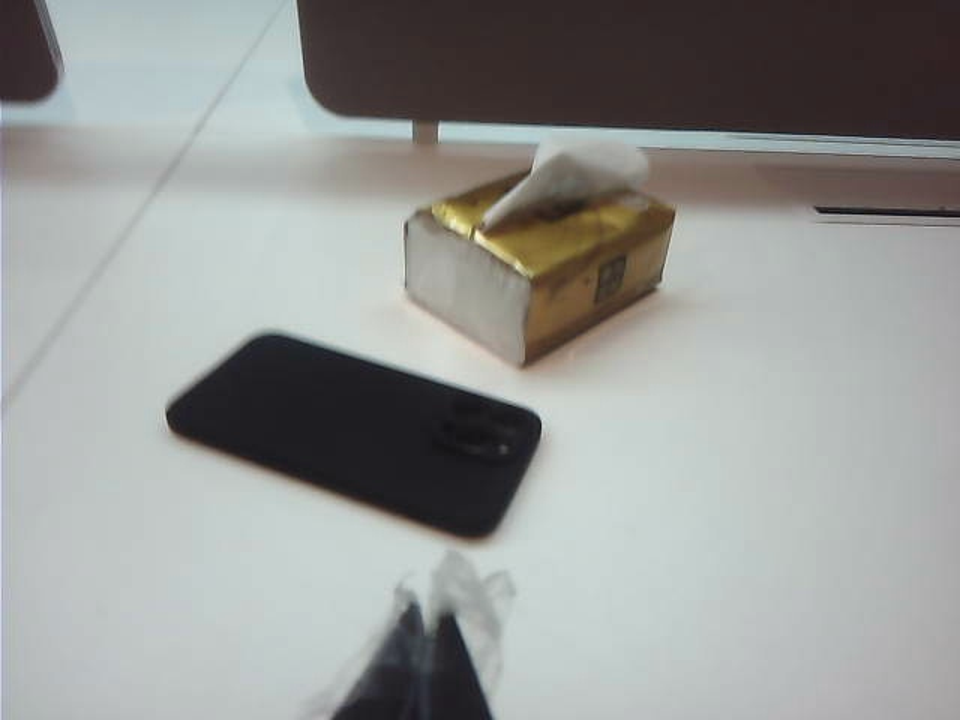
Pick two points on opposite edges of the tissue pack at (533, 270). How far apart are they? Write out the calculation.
Actual size ≈ 15.5 cm
Endpoints: (406, 251), (650, 289)
Apparent size = sqrt((650 - 406)^2 + (289 - 251)^2) = 247 px
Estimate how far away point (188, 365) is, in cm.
35.4
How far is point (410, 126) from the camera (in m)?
0.658
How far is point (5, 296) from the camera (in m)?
0.393
